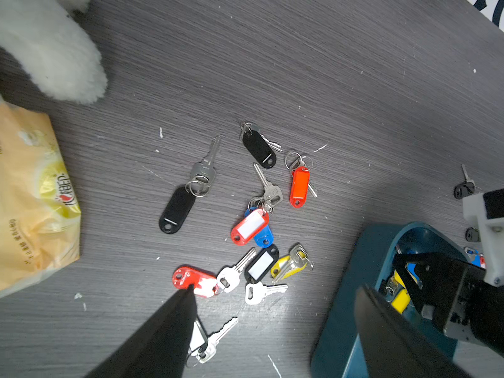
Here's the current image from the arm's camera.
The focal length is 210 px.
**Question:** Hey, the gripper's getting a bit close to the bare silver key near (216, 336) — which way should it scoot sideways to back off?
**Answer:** right

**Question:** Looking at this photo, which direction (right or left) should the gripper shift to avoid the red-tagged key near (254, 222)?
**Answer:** right

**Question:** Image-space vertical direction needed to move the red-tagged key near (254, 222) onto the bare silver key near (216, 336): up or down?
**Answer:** down

